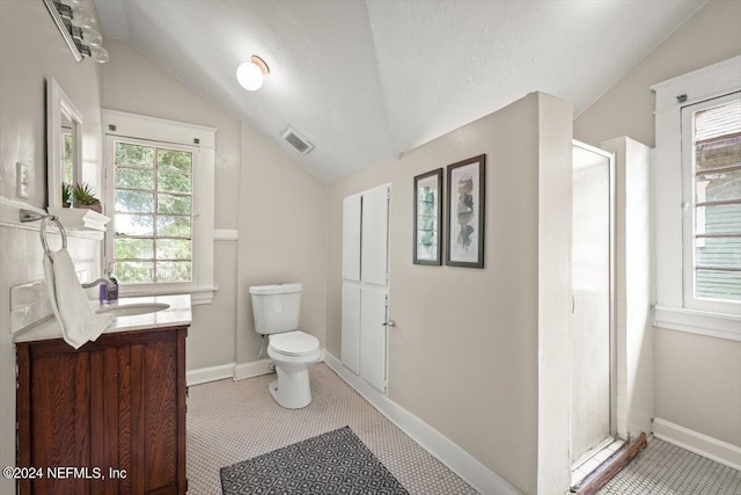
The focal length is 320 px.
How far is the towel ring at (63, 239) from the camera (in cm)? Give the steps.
Endpoints: (42, 215), (52, 259)
True size ≈ 14.9 cm
Apparent size = sqrt((52 - 42)^2 + (259 - 215)^2) = 45 px
Distance from the camera = focal length * true size / apparent size = 320 * 14.9 / 45 = 106.0 cm
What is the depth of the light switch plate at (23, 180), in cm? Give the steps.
Endpoints: (22, 162), (22, 198)
True size ≈ 13.0 cm
Apparent size = 198 - 162 = 36 px
Distance from the camera = focal length * true size / apparent size = 320 * 13.0 / 36 = 115.6 cm
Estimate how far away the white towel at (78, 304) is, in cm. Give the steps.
Endpoints: (44, 253), (99, 336)
True size ≈ 32.1 cm
Apparent size = sqrt((99 - 44)^2 + (336 - 253)^2) = 100 px
Distance from the camera = focal length * true size / apparent size = 320 * 32.1 / 100 = 102.7 cm
